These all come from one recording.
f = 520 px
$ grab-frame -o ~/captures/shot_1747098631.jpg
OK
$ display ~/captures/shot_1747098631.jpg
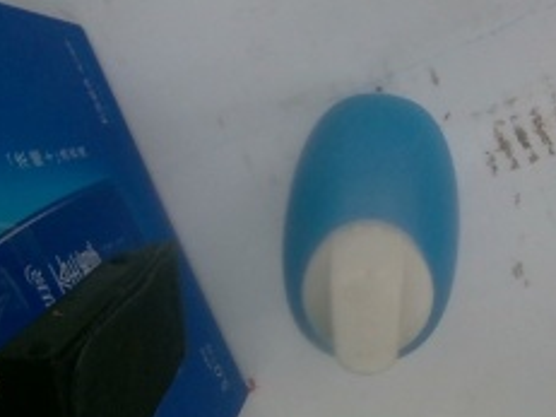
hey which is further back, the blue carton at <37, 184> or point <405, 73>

point <405, 73>

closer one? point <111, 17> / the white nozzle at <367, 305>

the white nozzle at <367, 305>

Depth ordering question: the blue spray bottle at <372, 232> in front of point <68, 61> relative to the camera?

yes

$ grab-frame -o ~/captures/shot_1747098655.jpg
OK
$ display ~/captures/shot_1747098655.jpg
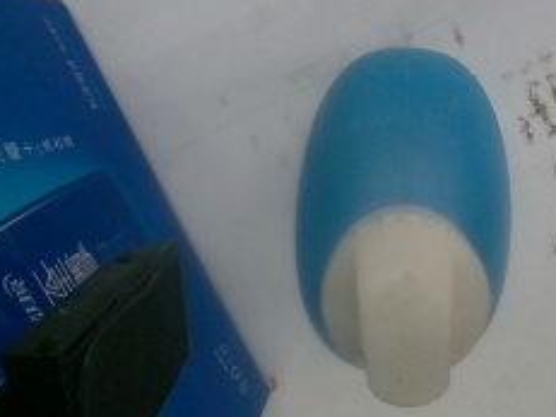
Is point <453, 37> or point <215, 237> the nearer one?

point <453, 37>

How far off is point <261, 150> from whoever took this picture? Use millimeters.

about 289 mm

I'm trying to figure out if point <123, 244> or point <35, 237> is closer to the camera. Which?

point <35, 237>

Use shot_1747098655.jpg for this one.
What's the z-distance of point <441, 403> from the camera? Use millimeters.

about 304 mm

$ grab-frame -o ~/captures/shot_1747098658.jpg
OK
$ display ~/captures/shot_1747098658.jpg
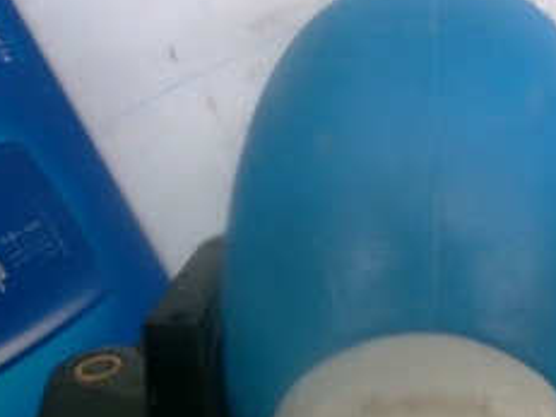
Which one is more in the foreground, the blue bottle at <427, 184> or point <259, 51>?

the blue bottle at <427, 184>

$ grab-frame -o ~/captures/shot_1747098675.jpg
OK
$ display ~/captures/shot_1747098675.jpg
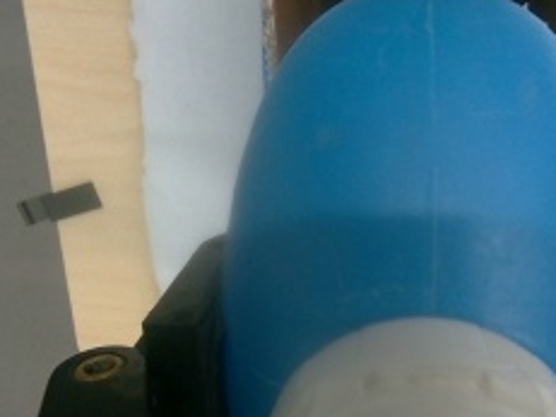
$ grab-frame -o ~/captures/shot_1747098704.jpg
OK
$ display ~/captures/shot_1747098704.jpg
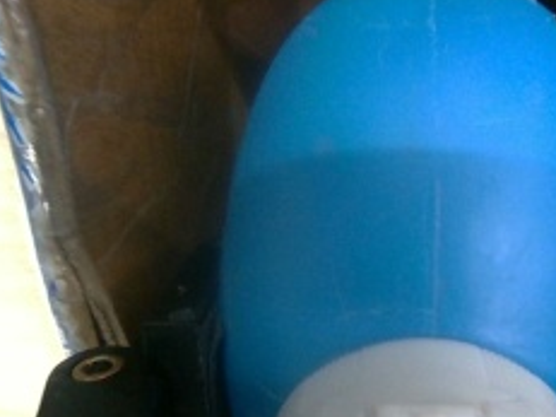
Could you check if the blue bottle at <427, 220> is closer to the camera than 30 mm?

no

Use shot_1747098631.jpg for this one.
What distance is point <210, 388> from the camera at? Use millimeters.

about 300 mm

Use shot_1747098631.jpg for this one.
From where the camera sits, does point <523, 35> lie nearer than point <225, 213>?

yes

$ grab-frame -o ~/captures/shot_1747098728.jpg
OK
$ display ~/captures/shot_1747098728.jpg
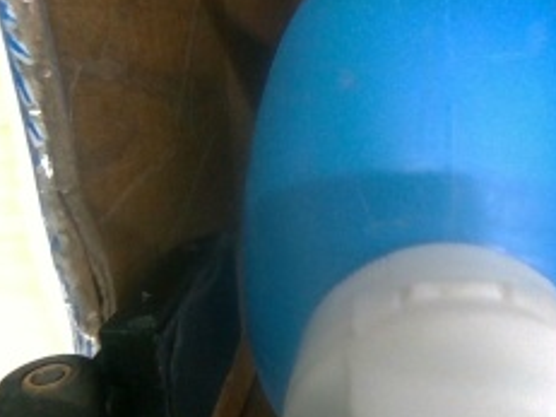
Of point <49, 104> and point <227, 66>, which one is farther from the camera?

point <227, 66>

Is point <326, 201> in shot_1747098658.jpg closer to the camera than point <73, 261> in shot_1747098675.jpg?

yes

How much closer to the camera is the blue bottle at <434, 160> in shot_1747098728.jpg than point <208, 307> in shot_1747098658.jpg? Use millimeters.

20 mm

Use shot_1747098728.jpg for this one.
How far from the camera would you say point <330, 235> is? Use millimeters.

about 64 mm

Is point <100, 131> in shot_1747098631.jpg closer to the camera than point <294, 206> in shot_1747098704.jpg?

no

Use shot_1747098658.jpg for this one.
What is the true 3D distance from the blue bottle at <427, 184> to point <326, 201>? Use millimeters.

about 14 mm

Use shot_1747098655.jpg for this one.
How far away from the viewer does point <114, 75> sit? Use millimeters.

about 295 mm

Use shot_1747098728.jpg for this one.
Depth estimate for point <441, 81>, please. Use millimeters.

about 60 mm

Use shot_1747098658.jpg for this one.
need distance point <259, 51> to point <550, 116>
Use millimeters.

about 175 mm

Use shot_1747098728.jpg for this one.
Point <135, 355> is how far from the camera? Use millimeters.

about 67 mm

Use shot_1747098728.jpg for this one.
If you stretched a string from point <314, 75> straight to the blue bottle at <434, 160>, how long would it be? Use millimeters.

about 19 mm

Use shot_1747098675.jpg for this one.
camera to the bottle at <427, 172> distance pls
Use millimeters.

about 67 mm

